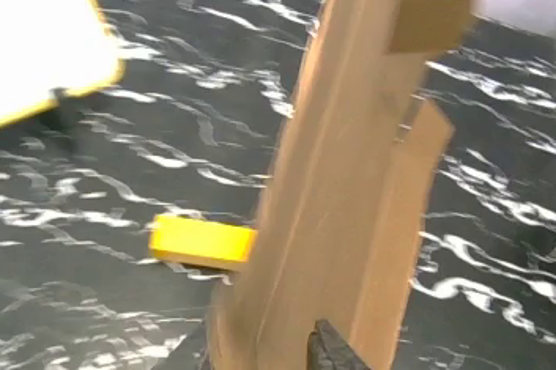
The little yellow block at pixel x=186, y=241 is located 28.3 cm from the end effector's fingertips.
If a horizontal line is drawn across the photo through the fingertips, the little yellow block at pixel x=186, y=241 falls above it.
